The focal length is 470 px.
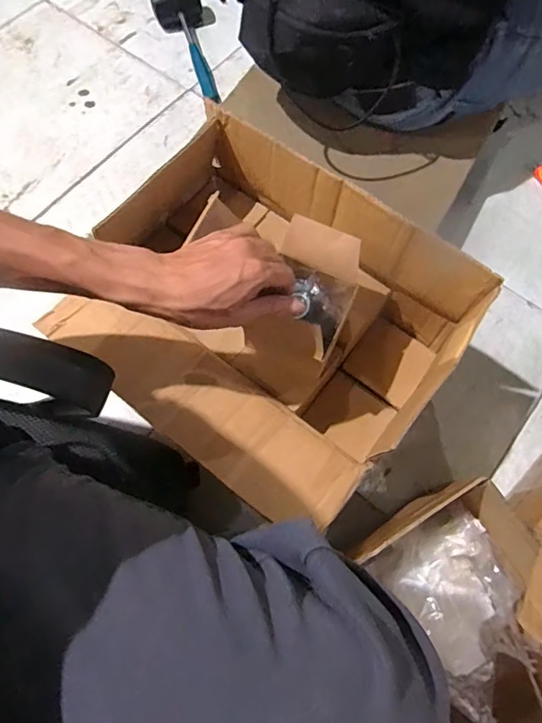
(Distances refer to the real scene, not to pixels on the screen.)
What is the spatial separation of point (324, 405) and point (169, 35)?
2.647 ft

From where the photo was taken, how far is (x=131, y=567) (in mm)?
218

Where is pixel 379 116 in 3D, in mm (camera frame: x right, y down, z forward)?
(157, -354, 669)

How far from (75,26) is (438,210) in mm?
811

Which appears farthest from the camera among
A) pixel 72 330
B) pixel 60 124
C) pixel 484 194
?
pixel 60 124

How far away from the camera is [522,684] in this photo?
542 millimetres

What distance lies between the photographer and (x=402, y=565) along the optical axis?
53.7 cm

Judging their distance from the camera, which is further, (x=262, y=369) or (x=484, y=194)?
(x=484, y=194)

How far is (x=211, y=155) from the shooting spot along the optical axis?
0.581 meters

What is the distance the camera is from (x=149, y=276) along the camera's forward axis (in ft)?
1.210

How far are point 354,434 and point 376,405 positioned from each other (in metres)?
0.047

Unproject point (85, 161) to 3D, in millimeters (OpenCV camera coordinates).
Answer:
(-320, -346, 825)

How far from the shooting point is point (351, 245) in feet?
1.557

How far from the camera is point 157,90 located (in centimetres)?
87.0

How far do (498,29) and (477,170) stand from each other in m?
0.223

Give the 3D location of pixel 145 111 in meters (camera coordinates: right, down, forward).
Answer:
(-0.226, -0.453, 0.858)

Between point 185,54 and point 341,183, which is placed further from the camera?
point 185,54

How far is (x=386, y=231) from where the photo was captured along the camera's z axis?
1.602ft

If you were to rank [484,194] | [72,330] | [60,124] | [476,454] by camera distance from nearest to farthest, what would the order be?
[72,330], [476,454], [484,194], [60,124]

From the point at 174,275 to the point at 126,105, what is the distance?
0.662 meters

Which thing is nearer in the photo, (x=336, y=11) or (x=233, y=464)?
(x=233, y=464)

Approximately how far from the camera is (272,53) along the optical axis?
598 millimetres

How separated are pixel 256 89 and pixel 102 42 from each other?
0.390 metres
